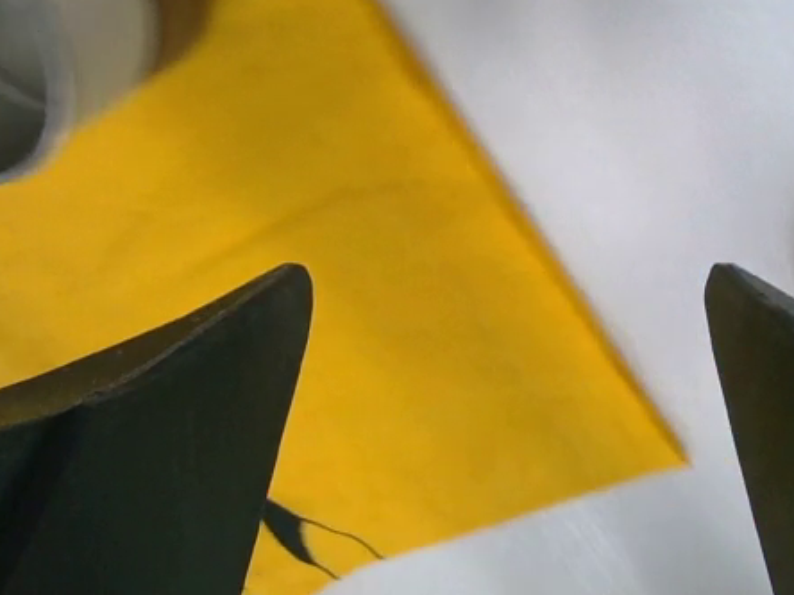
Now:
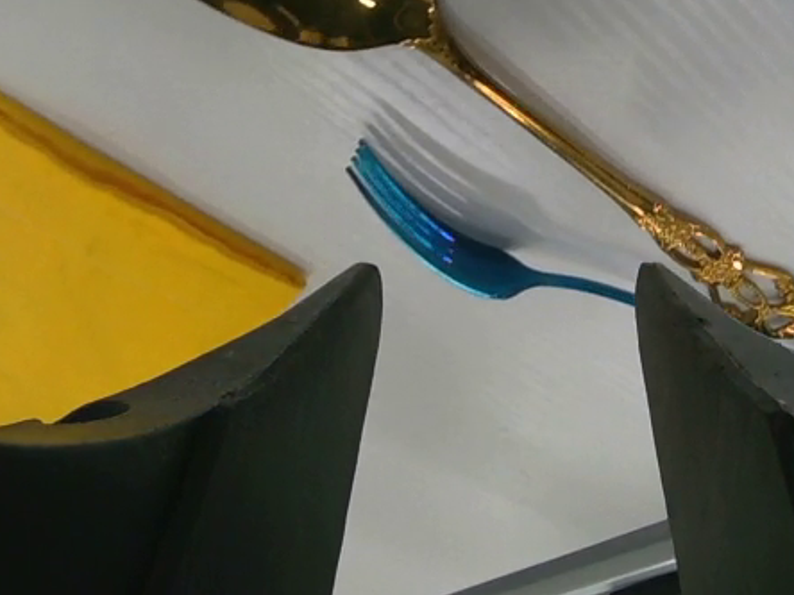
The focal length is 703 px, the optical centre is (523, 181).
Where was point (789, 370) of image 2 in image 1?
on the gripper
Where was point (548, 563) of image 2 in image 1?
out of view
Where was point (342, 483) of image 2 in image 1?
on the gripper
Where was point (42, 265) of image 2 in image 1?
[503, 397]
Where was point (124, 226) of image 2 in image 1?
[603, 393]
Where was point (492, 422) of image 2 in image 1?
[742, 580]
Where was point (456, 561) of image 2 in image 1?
out of view
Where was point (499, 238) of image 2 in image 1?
out of view
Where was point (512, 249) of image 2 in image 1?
out of view
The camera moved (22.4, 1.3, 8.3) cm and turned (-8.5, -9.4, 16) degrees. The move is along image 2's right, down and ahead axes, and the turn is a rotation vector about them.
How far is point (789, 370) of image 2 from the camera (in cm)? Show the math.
Match in image 1: it moves with the camera, so can't triangulate
Depth by eye ≈ 9.0 cm
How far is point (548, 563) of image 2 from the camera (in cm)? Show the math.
Match in image 1: out of view, so can't triangulate
Depth by eye ≈ 34.2 cm
